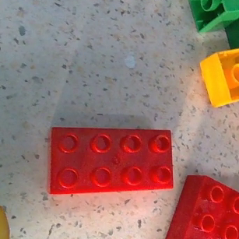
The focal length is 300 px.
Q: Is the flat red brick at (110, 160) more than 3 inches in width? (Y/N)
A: N
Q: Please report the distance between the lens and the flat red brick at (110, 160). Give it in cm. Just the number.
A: 15.0
